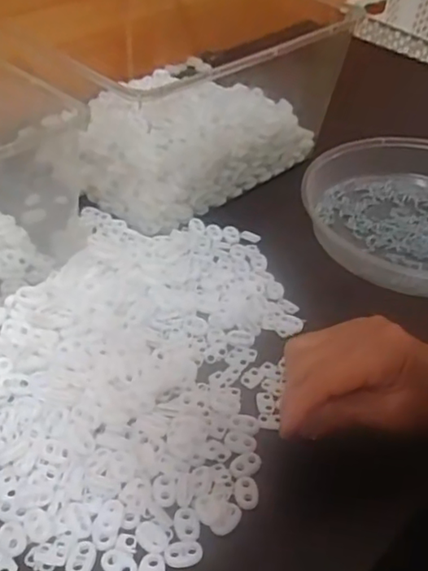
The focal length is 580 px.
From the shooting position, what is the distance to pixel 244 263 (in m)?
0.53

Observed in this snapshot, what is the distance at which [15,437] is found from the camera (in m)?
0.37

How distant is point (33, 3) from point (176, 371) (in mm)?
477

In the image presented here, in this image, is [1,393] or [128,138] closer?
[1,393]

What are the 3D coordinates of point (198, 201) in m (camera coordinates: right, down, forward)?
(-0.014, -0.076, 0.576)

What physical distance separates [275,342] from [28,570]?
0.24 m

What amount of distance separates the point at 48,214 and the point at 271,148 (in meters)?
0.23

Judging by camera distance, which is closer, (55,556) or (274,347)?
(55,556)

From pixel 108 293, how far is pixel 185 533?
0.20m

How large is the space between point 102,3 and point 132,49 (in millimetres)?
69

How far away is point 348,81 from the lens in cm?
77.9

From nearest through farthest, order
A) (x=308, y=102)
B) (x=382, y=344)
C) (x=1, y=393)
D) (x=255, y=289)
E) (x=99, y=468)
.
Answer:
(x=382, y=344), (x=99, y=468), (x=1, y=393), (x=255, y=289), (x=308, y=102)

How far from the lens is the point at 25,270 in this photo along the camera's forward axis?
0.52m

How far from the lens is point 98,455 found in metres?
0.36

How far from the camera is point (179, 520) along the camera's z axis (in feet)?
1.11

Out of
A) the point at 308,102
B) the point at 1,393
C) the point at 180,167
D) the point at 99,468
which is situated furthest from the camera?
the point at 308,102

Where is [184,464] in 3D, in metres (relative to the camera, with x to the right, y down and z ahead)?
(-0.020, 0.116, 0.364)

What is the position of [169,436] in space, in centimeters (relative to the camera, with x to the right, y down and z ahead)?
(-2.9, 10.0, 37.4)

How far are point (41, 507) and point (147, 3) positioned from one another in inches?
26.57

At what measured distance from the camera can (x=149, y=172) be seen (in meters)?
0.56

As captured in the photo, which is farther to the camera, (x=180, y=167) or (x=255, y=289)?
(x=180, y=167)

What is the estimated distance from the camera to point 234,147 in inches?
22.85

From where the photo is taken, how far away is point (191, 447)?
37.0cm
